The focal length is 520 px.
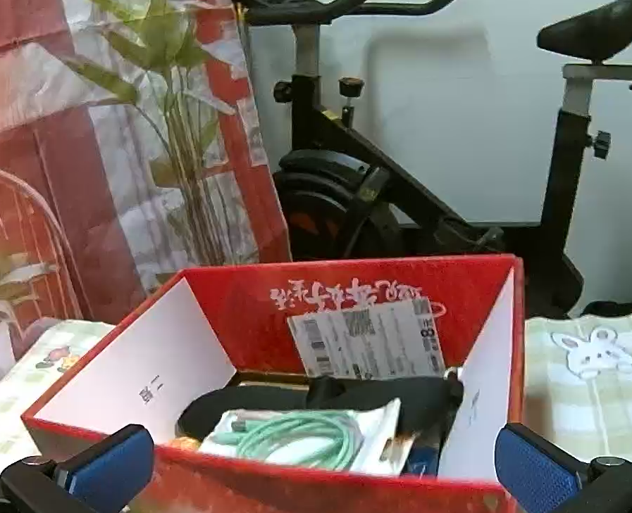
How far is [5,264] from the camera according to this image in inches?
26.99

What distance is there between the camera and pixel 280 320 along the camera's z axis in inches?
18.60

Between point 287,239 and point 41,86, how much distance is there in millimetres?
647

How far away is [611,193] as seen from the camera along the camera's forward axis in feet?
3.692

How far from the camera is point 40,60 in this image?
70.2 cm

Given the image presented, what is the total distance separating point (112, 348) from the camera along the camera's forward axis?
39.2cm

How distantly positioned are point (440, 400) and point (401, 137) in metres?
1.107

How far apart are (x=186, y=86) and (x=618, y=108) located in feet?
3.091

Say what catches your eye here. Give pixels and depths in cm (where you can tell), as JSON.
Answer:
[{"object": "green coiled cable", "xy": [306, 428]}, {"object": "red cardboard box", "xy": [321, 509], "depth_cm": 22.7}]

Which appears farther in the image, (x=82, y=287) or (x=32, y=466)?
(x=82, y=287)

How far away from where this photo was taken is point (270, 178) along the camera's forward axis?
3.767ft

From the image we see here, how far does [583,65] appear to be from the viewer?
0.815 m

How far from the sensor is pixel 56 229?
76.0 cm

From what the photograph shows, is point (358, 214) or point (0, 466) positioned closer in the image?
point (0, 466)

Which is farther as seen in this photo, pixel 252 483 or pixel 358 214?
pixel 358 214

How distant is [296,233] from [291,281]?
2.801 ft

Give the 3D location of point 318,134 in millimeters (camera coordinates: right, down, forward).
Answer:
(4, -279, 1179)

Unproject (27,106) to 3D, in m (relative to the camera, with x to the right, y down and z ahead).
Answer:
(-0.437, -0.236, 0.694)
